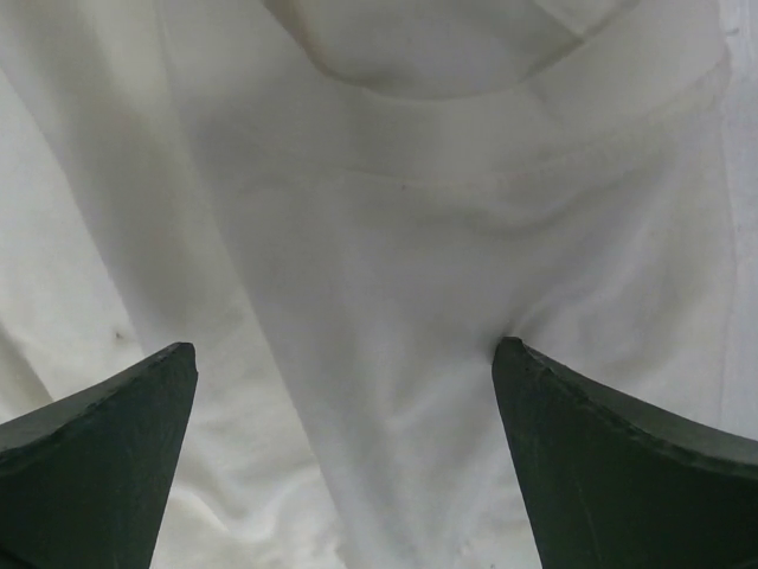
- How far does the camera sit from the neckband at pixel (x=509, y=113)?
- 5 inches.
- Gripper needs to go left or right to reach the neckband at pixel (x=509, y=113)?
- I'm going with right.
